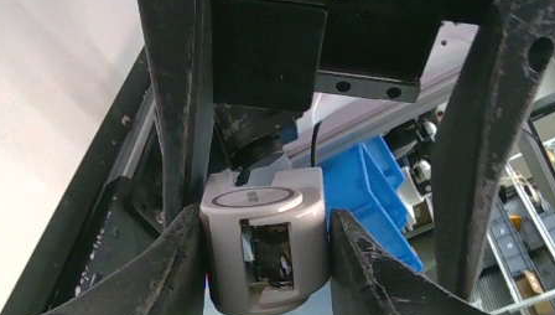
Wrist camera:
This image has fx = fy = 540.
please estimate depth for the spot at (217, 117)
A rough figure will do. Reply in plain English.
Answer:
It's roughly 467 mm from the lens.
What's the spatial distance between the spot at (65, 279) and the spot at (369, 314)? A rough figure will do. Reply in plain English.
Answer:
Somewhere around 343 mm.
Give the 3D distance separating the spot at (93, 78) and the spot at (518, 56). A rough figure will do. Reply in plain English.
Answer:
Looks like 440 mm.
Can you see whether the spot at (3, 192) or the spot at (369, 314) is farther from the camera? Reply in plain English.
Answer:
The spot at (3, 192) is deeper.
What's the distance to the spot at (65, 279) from the camera position? A rough figure will do. Reply in plain English.
Answer:
376 mm or so.
Give the 3D distance separating the spot at (284, 143) and the spot at (217, 117). A rough figure will do. Reply in plain English.
Answer:
They're about 67 mm apart.
